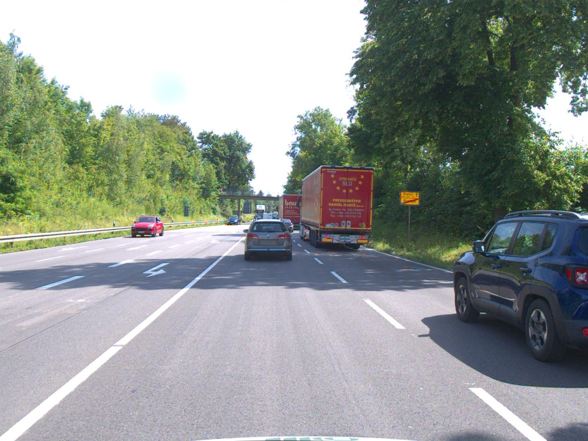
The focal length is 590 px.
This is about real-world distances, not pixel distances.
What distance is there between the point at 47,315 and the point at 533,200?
1738cm

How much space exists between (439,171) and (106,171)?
133 feet

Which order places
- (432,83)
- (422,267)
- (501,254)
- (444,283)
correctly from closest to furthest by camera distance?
(501,254)
(444,283)
(422,267)
(432,83)

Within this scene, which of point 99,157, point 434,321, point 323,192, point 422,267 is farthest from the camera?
point 99,157

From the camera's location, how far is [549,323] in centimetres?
667

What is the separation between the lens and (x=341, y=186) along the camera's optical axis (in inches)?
1120

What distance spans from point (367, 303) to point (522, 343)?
3836 millimetres

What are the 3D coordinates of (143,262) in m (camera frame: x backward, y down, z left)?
(-21.14, 1.44, 5.39)

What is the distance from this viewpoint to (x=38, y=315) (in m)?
9.50

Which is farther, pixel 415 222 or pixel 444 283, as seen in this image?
pixel 415 222

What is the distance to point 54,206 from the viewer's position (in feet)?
163

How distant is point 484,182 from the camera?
22.6 meters

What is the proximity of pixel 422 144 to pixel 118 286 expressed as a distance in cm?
1753

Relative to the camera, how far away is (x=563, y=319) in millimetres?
6383

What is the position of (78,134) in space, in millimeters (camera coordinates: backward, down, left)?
(-68635, -9579, 25109)

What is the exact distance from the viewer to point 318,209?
3045 centimetres

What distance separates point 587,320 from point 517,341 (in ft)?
6.26

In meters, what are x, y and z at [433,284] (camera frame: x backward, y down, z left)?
(-14.53, 1.48, -3.38)

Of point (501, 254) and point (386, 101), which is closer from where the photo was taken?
point (501, 254)

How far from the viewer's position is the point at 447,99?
22.1m

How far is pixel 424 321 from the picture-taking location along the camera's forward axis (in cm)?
912

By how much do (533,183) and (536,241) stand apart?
15276 mm

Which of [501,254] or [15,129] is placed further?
[15,129]
